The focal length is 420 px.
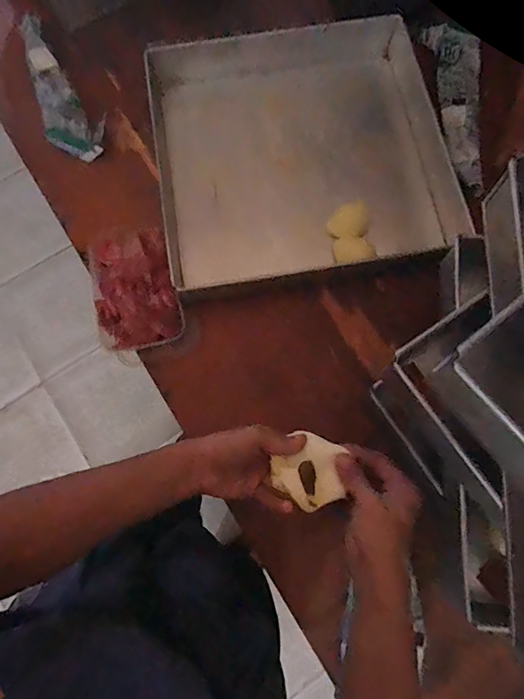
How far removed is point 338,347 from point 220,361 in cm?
17.1

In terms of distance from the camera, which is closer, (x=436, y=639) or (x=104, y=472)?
(x=104, y=472)

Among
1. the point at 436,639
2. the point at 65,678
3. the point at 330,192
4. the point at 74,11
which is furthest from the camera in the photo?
the point at 74,11

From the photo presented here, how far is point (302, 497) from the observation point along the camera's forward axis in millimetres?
394

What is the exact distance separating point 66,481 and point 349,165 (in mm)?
592

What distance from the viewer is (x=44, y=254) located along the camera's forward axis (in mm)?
1600

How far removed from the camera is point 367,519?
37.0cm

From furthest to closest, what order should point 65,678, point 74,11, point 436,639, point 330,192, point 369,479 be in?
1. point 74,11
2. point 330,192
3. point 436,639
4. point 369,479
5. point 65,678

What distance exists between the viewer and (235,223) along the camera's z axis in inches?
25.84

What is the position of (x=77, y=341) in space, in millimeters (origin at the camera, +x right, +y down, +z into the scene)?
(-645, -29, 1483)

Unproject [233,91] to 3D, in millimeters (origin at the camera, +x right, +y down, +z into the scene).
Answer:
(-46, -419, 689)

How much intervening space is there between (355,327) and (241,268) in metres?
0.188

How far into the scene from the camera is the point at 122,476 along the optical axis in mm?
393

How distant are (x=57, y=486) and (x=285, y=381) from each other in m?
0.330

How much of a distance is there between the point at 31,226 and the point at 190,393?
1395mm

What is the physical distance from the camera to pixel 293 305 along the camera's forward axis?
2.011 ft

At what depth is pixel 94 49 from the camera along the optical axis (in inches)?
29.11

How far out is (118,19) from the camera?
759mm

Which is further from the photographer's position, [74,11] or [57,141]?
[74,11]

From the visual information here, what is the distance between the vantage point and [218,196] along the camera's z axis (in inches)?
26.38

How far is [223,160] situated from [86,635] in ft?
2.124

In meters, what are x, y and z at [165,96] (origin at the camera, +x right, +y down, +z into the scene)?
(-0.158, -0.414, 0.694)
